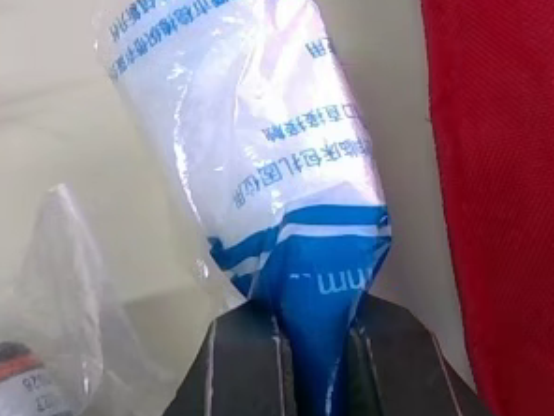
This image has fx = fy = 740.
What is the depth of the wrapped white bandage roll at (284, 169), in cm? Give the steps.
Physical span ≈ 2.3 cm
Opposite edges: (192, 215), (366, 130)
Apparent span = sqrt((366 - 192)^2 + (215 - 130)^2) = 194 px
Distance from the camera = focal length * physical span / apparent span = 740 * 2.3 / 194 = 8.8 cm
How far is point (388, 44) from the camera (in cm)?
12.5
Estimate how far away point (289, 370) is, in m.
0.076
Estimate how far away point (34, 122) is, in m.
0.121
